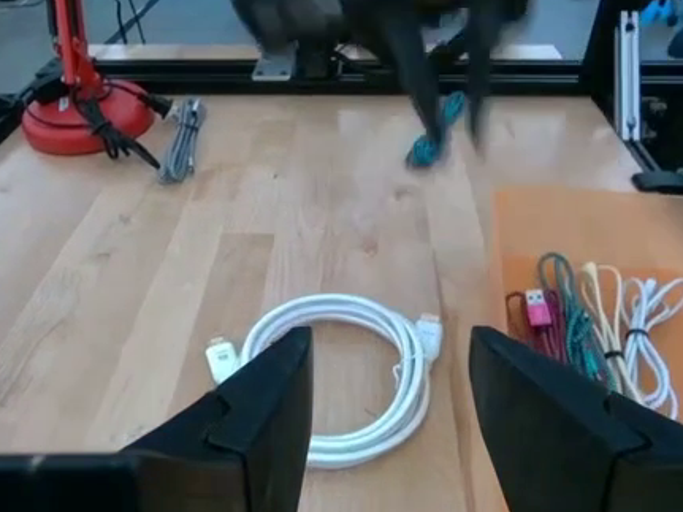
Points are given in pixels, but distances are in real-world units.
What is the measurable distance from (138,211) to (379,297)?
0.258 metres

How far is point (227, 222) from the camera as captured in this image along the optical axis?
487 millimetres

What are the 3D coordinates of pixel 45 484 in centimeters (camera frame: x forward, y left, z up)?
(3.5, 2.1, -1.6)

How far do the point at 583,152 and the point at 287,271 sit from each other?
369 mm

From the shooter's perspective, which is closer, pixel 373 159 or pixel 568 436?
pixel 568 436

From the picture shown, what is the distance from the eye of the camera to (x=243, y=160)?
0.567m

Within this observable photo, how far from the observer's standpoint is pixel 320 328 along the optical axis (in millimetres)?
389

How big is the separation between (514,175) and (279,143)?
26.4cm

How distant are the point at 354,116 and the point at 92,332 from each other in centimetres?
39.9

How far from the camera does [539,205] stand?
0.436m

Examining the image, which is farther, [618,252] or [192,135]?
[192,135]

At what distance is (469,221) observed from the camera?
1.583 ft

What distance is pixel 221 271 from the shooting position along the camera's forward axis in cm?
43.7

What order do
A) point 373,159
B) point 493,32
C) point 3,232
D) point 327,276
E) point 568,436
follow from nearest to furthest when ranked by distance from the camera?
point 568,436 → point 493,32 → point 327,276 → point 3,232 → point 373,159

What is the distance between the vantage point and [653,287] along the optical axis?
392mm

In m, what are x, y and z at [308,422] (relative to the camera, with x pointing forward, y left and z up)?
(0.094, 0.006, -0.031)

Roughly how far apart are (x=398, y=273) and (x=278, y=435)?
365 mm

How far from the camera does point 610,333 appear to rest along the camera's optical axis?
1.203ft

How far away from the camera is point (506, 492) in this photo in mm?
88

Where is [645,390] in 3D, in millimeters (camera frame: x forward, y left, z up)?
(342, -204, -91)

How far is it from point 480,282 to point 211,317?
219 mm

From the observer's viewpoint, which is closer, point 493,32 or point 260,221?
point 493,32

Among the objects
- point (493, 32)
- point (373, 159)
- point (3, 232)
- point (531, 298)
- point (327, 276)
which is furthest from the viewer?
point (373, 159)
